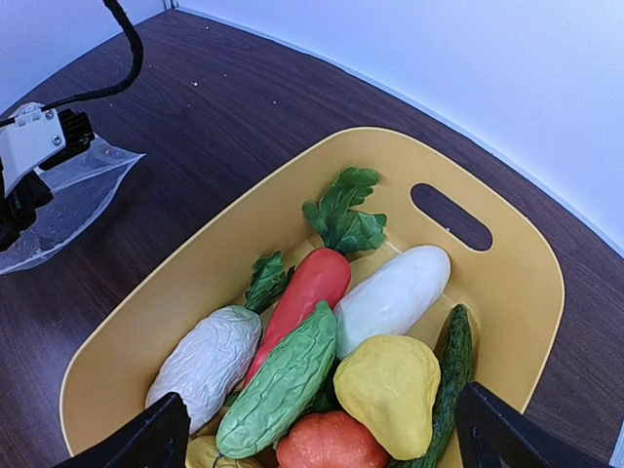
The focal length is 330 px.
Compute the distance along the gripper's forward axis from the finger tips to the dark cucumber. A rough figure will do.

Approximately 101 millimetres.

Give me the range from the camera to the green bumpy gourd seen at column 289, row 379. A rough figure will do.

Approximately 193 millimetres.

does the gripper need to shift right to line up with the yellow toy vegetable seen at column 386, row 384
Return a boolean.

True

Is the gripper lined up with the white radish seen at column 386, row 302 to within 32 millimetres? Return a boolean.

False

On which side, left or right, of the fingers is the green bumpy gourd seen at column 289, row 379?

Left.

How far to go forward till I'm level with the white radish seen at column 386, row 302? A rough figure will do.

Approximately 131 millimetres.

How far left/right must the TCP travel to sit in line with the dark cucumber? A rough figure will do.

Right by 103 millimetres.

